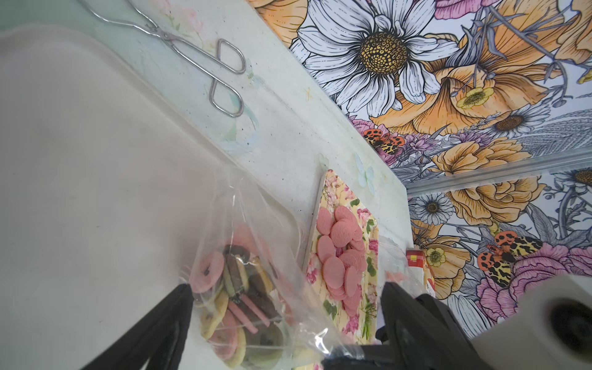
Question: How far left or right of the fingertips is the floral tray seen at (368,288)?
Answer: 15.8cm right.

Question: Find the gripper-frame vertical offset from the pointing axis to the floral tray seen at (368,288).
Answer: 28.1cm down.

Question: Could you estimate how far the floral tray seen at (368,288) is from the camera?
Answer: Approximately 41.3cm.

